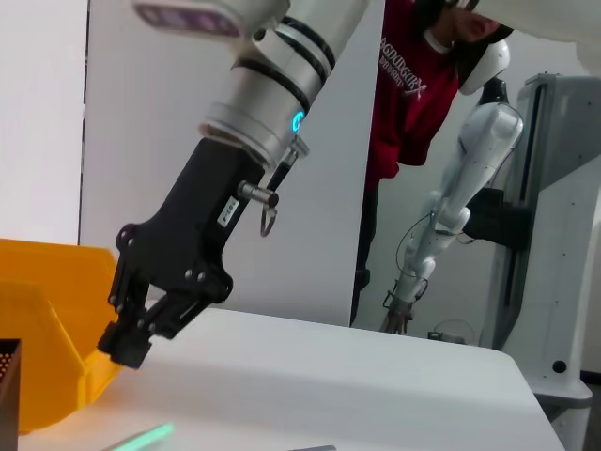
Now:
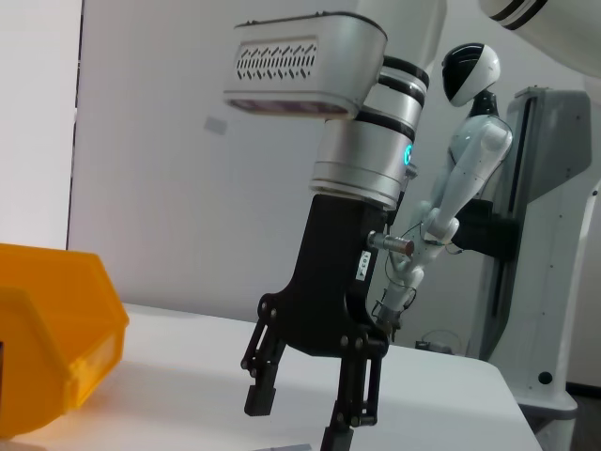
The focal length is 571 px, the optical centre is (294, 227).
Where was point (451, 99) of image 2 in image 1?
[460, 87]
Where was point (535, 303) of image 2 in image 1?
[548, 291]
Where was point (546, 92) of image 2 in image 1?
[556, 78]
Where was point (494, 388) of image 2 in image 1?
[508, 377]
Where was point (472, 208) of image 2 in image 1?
[483, 197]
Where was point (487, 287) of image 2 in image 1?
[500, 276]
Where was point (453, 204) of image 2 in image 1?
[463, 193]
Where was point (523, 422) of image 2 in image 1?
[538, 410]
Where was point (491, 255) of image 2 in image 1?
[503, 244]
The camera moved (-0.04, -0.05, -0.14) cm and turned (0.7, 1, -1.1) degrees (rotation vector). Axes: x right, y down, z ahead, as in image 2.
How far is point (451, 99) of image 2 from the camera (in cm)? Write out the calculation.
In image 1: (460, 87)
Lens distortion: small
Without the rotation = (460, 87) rotated by (-0.7, -1, 1.1) degrees = (451, 98)
Parallax in y = 98 − 99 = -1 px, too small to triangulate
Estimated depth ≈ 200.1 cm
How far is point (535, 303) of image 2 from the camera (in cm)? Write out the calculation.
In image 1: (548, 291)
Lens distortion: small
Without the rotation = (548, 291) rotated by (-0.7, -1, 1.1) degrees = (535, 302)
Parallax in y = 302 − 303 = -1 px, too small to triangulate
Estimated depth ≈ 191.1 cm
